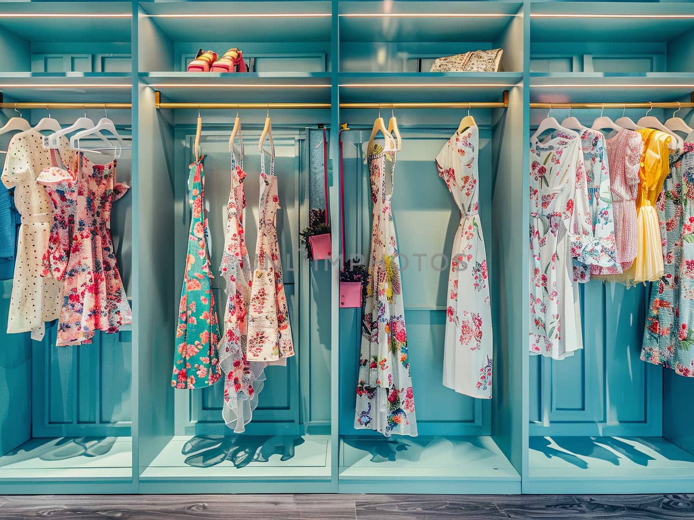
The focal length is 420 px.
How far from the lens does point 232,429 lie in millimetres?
2370

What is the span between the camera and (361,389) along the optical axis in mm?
2134

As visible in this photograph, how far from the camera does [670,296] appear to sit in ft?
6.87

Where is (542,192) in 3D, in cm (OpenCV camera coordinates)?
(101, -35, 213)

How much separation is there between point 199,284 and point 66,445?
1.22m

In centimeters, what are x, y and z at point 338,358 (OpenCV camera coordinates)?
(-4, 45, 192)

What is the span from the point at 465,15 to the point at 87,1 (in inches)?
69.9

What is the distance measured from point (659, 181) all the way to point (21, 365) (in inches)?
136

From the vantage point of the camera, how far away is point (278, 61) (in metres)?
2.36

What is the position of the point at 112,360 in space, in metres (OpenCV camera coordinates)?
(-1.34, 0.58, 2.41)

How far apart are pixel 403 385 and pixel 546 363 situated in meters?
0.92

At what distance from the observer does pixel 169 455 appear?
2.14 meters

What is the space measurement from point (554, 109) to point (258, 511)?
8.34ft

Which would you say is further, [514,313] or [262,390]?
[262,390]

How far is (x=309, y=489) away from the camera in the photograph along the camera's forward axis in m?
1.94

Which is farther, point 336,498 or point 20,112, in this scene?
point 20,112

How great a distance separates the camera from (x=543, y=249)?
2101 millimetres

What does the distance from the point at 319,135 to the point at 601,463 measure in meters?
2.24

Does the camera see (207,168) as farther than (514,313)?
Yes

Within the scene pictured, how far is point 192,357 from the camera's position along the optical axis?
2.01 meters

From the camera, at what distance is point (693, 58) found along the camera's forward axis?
2.12 metres
